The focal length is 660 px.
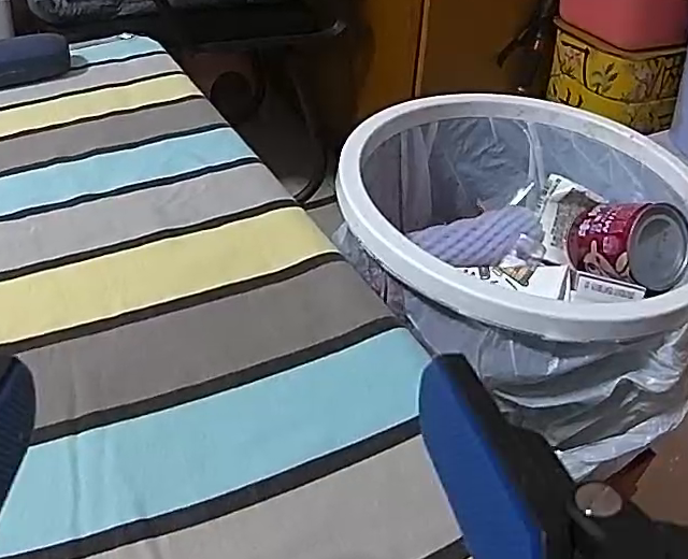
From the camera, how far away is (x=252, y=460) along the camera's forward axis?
22.2 centimetres

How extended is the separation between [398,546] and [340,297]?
12.2cm

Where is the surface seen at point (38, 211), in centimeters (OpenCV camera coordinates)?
(-16.2, -3.4, 32.4)

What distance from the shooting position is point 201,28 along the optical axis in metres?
0.91

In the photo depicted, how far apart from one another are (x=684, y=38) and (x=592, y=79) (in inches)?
7.02

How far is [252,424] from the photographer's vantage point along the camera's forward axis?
234 mm

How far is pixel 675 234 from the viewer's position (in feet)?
1.18

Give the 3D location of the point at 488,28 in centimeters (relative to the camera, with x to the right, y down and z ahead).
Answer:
(24.7, -39.7, 100.8)

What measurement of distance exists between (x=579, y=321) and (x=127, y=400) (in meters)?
0.19

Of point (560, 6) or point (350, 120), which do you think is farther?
point (350, 120)

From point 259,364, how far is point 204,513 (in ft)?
0.23

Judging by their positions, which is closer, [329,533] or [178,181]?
[329,533]

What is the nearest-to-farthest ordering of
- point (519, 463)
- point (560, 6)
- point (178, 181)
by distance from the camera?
1. point (519, 463)
2. point (178, 181)
3. point (560, 6)

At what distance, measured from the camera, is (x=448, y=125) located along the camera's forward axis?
17.79 inches

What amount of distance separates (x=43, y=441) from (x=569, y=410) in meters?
0.24

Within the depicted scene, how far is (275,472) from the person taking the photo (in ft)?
0.72

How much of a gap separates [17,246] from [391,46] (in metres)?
0.86

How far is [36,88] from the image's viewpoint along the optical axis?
44.7cm

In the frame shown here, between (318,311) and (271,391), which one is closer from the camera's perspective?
(271,391)

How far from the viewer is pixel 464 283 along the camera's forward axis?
28.9cm

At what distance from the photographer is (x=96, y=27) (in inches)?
33.87

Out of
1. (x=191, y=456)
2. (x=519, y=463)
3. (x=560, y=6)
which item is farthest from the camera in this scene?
(x=560, y=6)

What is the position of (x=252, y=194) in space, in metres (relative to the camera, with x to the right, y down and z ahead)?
(-0.050, -0.046, 0.354)
